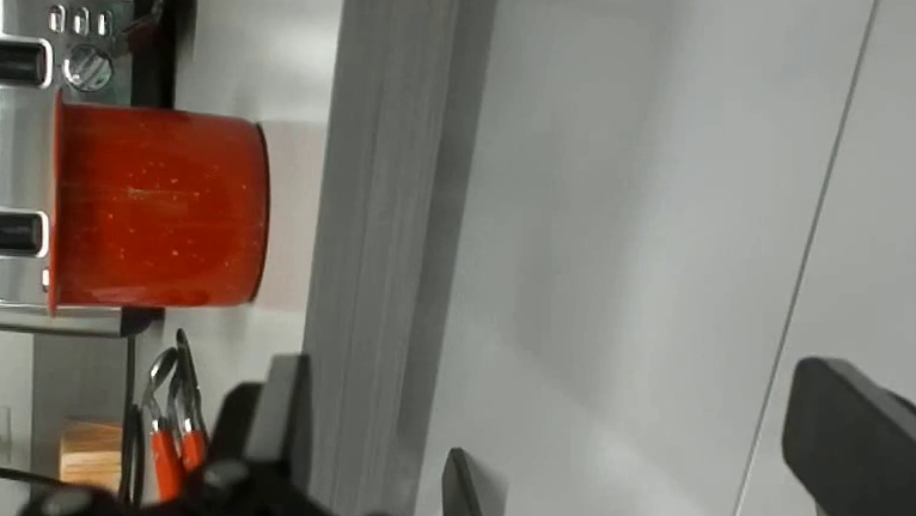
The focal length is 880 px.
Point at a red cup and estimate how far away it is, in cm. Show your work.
Location: (158, 228)
Opposite edges: (56, 207), (267, 216)
Apparent size = √((267 - 56)² + (216 - 207)²) = 211 px
True size ≈ 7.6 cm
Depth = focal length × true size / apparent size = 880 × 7.6 / 211 = 31.7 cm
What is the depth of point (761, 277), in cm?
39.5
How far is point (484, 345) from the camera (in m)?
0.35
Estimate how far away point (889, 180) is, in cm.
40.5
